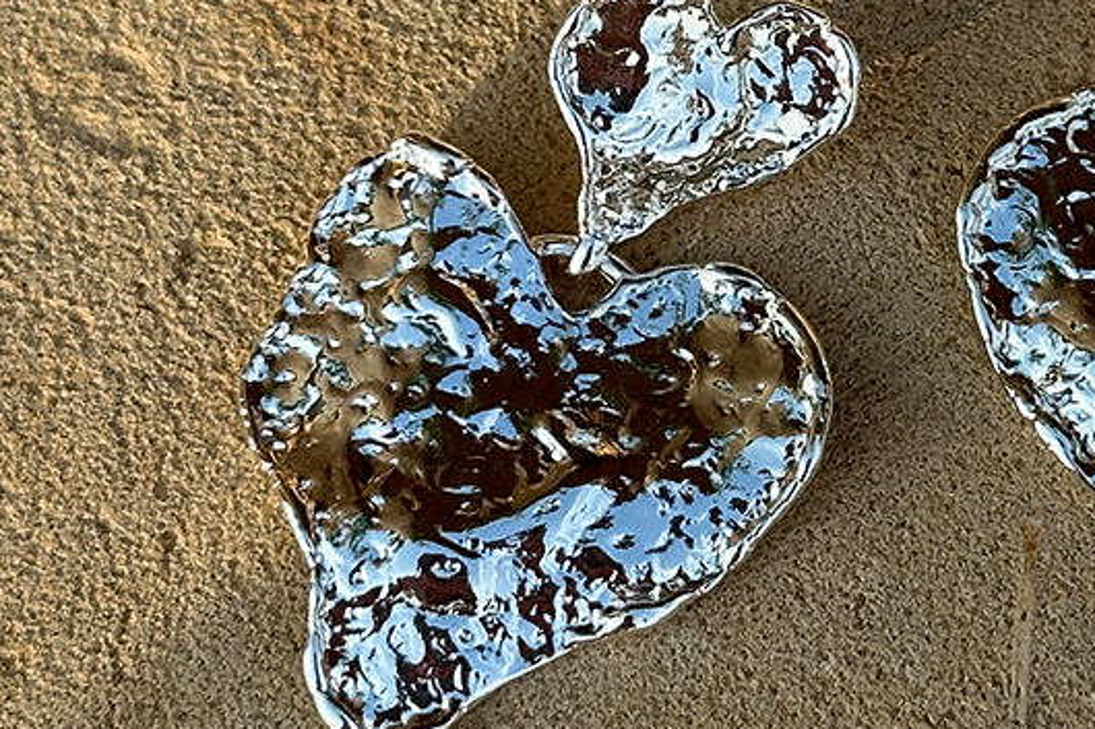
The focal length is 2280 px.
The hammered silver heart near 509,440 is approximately 41 millimetres in width.
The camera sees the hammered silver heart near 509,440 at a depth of 171 millimetres.
